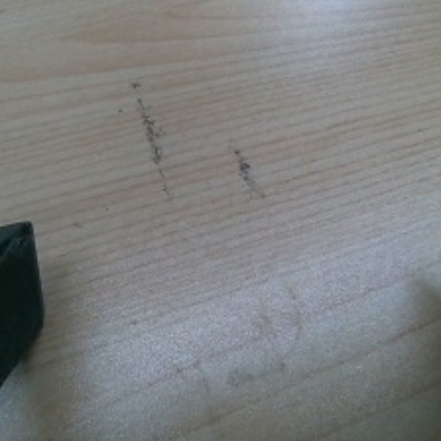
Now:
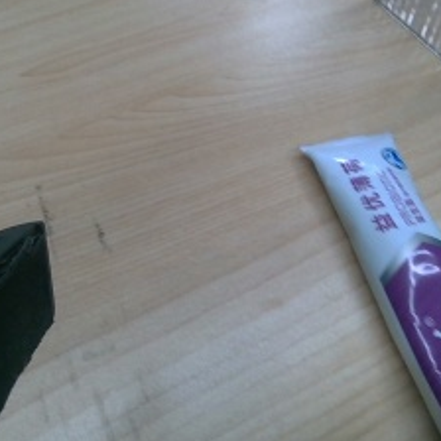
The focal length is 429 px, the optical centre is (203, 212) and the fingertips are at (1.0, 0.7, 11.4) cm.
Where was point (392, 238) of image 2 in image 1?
out of view
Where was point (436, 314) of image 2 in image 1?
out of view
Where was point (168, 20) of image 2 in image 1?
out of view
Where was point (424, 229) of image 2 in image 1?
out of view
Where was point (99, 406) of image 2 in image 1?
out of view
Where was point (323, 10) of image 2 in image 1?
out of view
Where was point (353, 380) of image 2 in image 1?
out of view
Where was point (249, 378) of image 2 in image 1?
out of view
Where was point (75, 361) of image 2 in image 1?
[217, 385]
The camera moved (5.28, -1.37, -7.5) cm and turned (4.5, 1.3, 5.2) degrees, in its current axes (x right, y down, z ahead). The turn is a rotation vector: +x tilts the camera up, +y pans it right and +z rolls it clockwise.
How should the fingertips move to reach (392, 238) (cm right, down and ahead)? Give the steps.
In image 1: out of view, so can't triangulate
Estimated depth ≈ 16.4 cm
Right of the camera = (x − centre x) × depth ÷ focal length = (392 − 203) × 16.4 ÷ 429 = 7.2 cm
Down from the camera = (y − centre y) × depth ÷ focal length = (238 − 212) × 16.4 ÷ 429 = 1.0 cm
Offset = (right, down, depth) − fingertips = (7.2, 1.0, 16.4) − (1.0, 0.7, 11.4) = (6.2, 0.3, 5.0) cm
If I closed now, would that point be between the fingertips? no
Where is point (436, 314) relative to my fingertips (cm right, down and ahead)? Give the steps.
In image 1: out of view, so can't triangulate
Estimated depth ≈ 15.0 cm
Right of the camera = (x − centre x) × depth ÷ focal length = (436 − 203) × 15.0 ÷ 429 = 8.1 cm
Down from the camera = (y − centre y) × depth ÷ focal length = (314 − 212) × 15.0 ÷ 429 = 3.6 cm
Offset = (right, down, depth) − fingertips = (8.1, 3.6, 15.0) − (1.0, 0.7, 11.4) = (7.1, 2.9, 3.6) cm
If I closed now, would that point be between the fingertips? no
